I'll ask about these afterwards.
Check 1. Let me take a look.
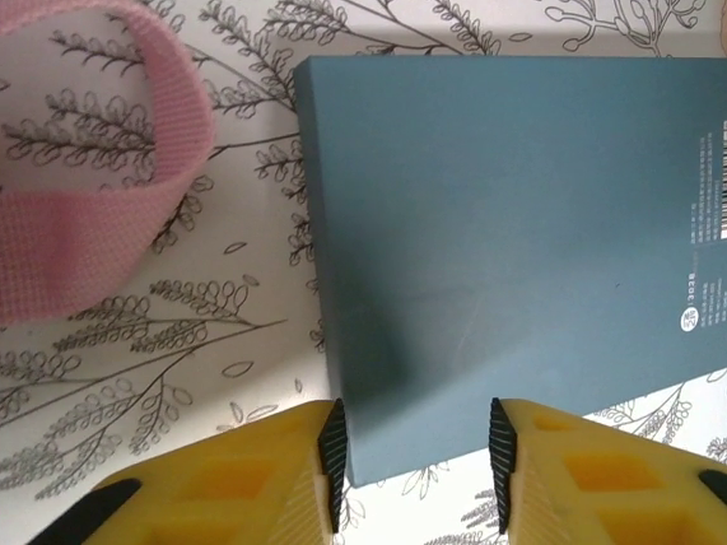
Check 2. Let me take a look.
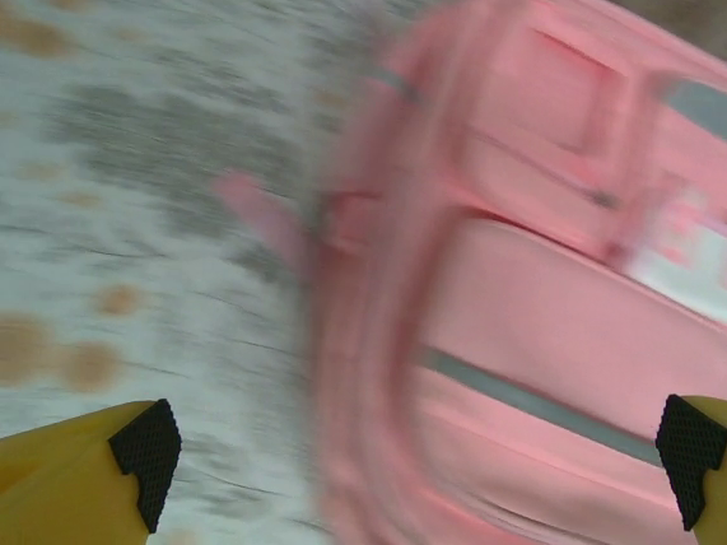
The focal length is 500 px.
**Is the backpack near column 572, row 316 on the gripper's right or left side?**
Right

